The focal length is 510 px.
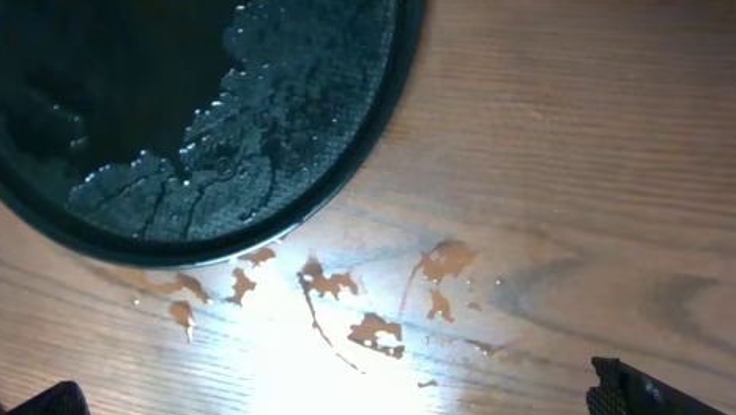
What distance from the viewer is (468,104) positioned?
333 millimetres

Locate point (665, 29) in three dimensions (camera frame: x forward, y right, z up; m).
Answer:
(0.317, 0.174, 0.104)

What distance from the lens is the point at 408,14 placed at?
0.325 meters

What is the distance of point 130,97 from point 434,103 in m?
0.212

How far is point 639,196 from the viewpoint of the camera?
327 mm

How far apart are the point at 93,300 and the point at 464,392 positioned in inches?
11.17

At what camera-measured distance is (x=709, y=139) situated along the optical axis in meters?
0.320

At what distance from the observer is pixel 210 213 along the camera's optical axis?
13.95 inches

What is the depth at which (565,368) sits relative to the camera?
0.342 metres

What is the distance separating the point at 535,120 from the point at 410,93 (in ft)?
0.259

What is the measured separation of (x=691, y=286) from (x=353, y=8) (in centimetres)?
27.2

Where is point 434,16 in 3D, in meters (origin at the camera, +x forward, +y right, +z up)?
(0.330, 0.041, 0.120)

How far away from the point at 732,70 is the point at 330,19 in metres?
0.239

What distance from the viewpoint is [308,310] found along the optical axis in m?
0.358

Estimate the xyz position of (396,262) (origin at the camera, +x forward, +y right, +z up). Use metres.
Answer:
(0.347, 0.018, -0.037)

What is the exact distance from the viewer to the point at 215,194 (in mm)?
353

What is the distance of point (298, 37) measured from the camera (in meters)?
0.336

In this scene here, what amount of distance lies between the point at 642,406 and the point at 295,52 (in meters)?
0.301
